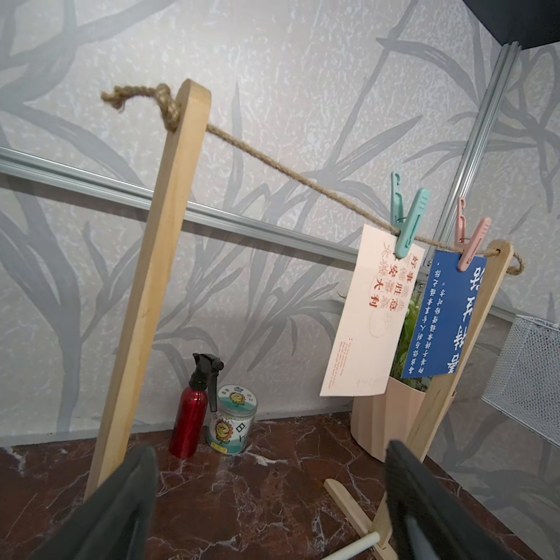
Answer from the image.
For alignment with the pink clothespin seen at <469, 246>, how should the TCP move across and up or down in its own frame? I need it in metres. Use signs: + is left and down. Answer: -0.219, 0.038
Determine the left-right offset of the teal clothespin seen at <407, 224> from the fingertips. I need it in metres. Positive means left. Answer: -0.121
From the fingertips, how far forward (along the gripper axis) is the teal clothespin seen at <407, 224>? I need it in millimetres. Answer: 203
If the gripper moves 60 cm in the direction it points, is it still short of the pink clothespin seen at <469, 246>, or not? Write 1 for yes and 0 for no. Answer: 0
